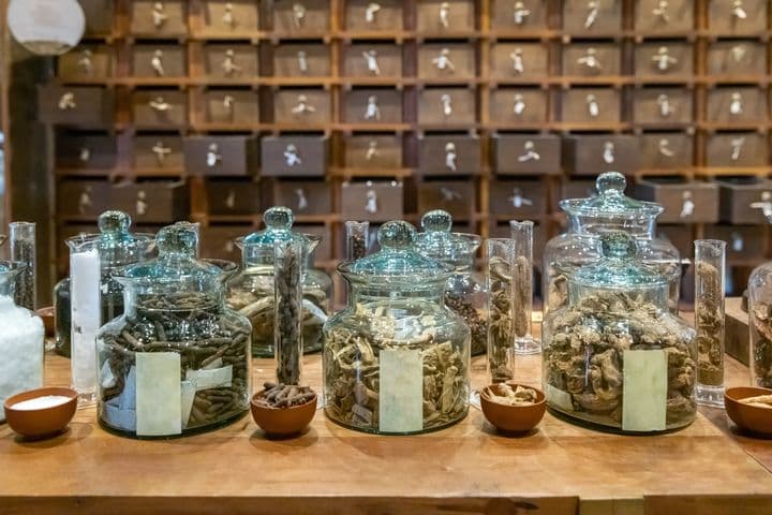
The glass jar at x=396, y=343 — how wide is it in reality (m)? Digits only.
0.19
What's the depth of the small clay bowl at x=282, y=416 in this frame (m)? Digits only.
1.55
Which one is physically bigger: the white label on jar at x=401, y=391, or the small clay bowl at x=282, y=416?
white label on jar
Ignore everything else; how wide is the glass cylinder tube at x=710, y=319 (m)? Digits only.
0.04
